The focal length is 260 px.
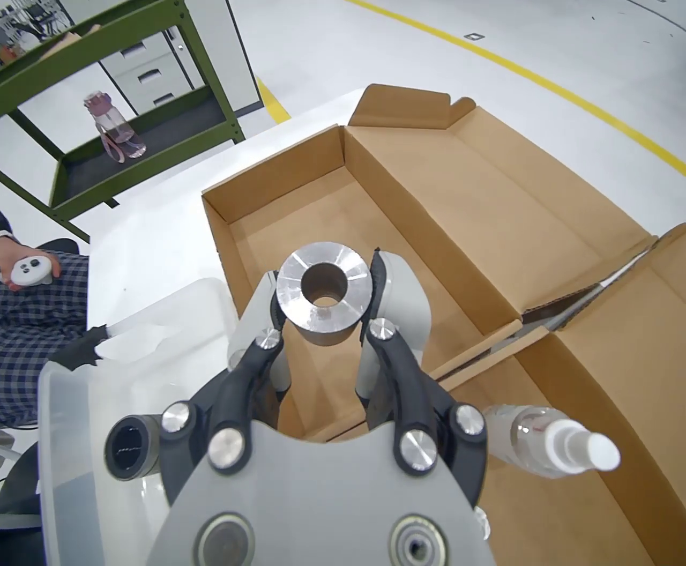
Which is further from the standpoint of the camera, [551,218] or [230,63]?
[230,63]

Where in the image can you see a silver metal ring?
[295,283]

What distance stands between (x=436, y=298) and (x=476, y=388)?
9.5cm

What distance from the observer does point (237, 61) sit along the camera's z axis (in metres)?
1.569

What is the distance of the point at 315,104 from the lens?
1613 mm

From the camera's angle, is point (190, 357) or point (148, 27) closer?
point (190, 357)

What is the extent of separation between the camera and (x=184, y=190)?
45.2 centimetres

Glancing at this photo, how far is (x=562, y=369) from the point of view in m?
0.189

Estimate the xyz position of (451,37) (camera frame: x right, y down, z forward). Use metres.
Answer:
(0.923, -1.794, 1.796)

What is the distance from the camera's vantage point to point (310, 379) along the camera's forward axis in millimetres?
268

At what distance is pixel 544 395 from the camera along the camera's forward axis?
0.219m

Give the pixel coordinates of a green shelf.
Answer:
[123,108]

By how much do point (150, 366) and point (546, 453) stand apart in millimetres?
370

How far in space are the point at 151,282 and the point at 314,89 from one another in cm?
186.0

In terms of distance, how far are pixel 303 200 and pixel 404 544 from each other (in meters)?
0.375

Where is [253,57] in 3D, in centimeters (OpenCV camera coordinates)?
(-67.0, -189.4, 215.0)

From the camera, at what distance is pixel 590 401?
0.174 metres

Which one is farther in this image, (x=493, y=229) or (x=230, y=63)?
(x=230, y=63)

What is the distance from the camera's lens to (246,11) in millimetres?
2911
